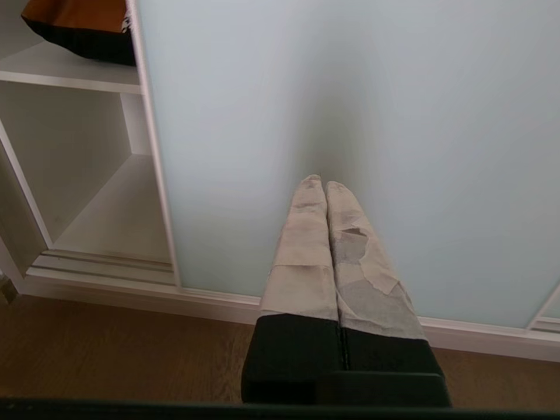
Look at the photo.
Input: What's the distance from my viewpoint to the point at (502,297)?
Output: 829 mm
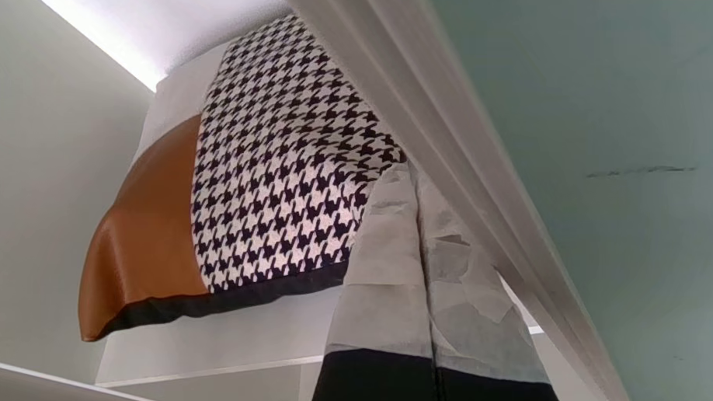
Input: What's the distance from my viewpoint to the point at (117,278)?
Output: 563 mm
